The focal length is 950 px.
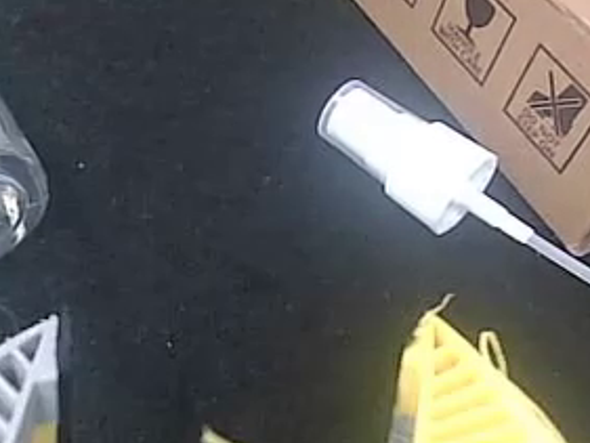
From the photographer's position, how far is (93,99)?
252mm

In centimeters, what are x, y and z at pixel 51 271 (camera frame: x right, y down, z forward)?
(-5.6, 1.2, 21.6)

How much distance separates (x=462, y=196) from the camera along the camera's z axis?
9.17 inches

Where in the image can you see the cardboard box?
(473, 38)

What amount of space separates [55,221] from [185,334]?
0.043 meters

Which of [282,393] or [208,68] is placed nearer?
[282,393]

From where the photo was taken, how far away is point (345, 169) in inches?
9.99

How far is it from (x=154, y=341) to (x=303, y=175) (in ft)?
0.211

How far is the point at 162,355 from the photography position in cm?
20.9

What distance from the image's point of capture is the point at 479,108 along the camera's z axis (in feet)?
0.853

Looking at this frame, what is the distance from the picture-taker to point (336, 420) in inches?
8.20

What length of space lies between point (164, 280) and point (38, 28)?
91mm

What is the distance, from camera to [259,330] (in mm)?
218

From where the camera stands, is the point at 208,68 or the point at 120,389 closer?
the point at 120,389

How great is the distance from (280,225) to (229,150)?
2.7 centimetres

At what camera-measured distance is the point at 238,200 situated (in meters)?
0.240

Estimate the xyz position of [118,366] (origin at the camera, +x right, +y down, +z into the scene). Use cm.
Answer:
(-3.8, 3.2, 20.5)
